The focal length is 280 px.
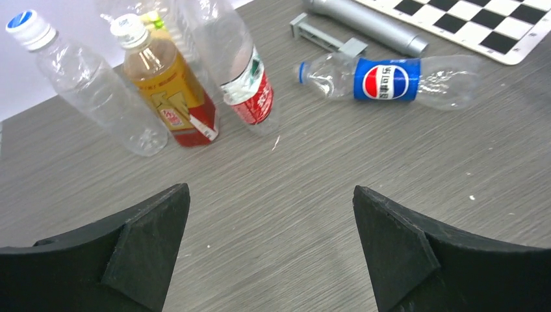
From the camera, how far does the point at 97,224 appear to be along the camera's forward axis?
0.301 feet

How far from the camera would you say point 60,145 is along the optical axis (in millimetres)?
468

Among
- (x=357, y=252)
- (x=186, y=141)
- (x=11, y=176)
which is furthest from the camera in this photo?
(x=11, y=176)

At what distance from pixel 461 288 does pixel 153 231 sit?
0.321 ft

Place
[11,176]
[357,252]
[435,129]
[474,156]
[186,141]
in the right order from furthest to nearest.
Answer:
[11,176] > [186,141] > [435,129] > [474,156] > [357,252]

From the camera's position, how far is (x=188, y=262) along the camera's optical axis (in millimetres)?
333

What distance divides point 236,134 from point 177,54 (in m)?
0.14

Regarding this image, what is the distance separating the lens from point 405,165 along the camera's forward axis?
0.34m

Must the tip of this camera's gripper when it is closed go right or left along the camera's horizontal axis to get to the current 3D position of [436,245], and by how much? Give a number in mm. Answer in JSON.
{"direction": "right", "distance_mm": 46}

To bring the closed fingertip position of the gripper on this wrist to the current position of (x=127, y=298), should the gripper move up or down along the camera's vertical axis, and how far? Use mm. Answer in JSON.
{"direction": "down", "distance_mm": 26}

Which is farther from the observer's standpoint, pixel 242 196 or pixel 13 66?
pixel 13 66

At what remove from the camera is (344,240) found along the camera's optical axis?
12.29 inches

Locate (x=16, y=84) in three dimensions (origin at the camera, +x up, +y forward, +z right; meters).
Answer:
(0.134, 0.516, -0.480)

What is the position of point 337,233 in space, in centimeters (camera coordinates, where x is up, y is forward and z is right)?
(-8.6, 31.8, 7.0)

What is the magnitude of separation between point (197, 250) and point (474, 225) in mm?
311

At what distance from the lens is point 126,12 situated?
29.9cm

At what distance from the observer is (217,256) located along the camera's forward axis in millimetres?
330

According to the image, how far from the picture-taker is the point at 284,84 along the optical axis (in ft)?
1.44

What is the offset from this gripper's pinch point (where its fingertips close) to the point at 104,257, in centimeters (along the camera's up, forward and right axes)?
(-0.9, -7.4, -4.3)

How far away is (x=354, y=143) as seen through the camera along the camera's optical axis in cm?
36.7

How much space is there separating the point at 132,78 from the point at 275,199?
210mm

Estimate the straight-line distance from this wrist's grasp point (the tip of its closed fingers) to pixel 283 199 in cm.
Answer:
20.2

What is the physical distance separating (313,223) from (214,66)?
202 millimetres

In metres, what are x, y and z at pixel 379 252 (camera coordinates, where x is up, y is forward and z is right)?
(-0.039, 0.113, 0.042)

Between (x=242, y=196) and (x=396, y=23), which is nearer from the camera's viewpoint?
(x=242, y=196)

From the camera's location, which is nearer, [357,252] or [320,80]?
[357,252]

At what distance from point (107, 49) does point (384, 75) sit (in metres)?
0.51
